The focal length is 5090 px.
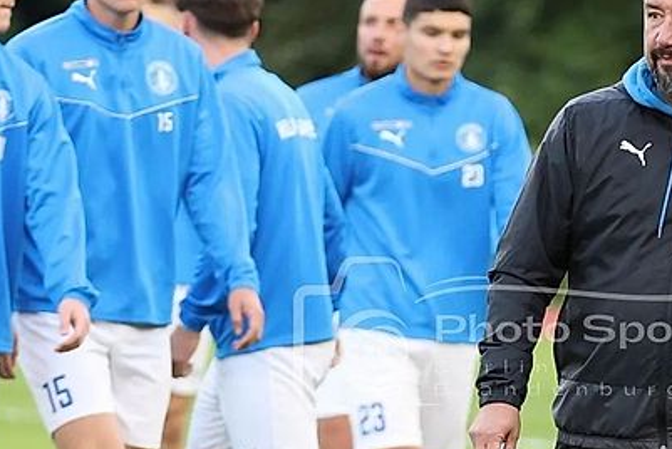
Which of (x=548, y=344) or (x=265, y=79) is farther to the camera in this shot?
(x=265, y=79)

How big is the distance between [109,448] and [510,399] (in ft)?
11.6

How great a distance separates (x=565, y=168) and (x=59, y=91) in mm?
3841

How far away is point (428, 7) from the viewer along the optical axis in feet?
64.3

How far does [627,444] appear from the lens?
1274cm

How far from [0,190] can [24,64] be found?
1.62ft

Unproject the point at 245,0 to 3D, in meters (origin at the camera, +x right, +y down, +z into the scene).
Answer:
(-0.32, -0.79, 18.11)

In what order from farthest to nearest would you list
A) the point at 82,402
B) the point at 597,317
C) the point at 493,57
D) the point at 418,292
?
the point at 493,57 > the point at 418,292 > the point at 82,402 > the point at 597,317

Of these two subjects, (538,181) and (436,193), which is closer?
(538,181)

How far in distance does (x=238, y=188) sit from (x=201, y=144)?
200 mm

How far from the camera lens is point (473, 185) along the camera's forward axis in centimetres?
1990

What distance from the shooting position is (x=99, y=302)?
54.3 feet

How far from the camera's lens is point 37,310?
52.8 feet

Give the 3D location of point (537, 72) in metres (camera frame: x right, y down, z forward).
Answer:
(2.95, -2.23, 74.72)

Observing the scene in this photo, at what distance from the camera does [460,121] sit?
784 inches

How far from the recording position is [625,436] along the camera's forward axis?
12.7 meters

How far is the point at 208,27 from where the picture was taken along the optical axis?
1816cm

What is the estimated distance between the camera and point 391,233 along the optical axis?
1976 centimetres

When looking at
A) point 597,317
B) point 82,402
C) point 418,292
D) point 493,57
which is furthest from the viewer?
point 493,57

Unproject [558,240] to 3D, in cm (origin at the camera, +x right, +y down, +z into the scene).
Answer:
(57, 4, 1293)

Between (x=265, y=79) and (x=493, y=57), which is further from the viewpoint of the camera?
(x=493, y=57)

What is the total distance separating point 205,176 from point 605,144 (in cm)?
410

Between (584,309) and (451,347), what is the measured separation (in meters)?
6.88
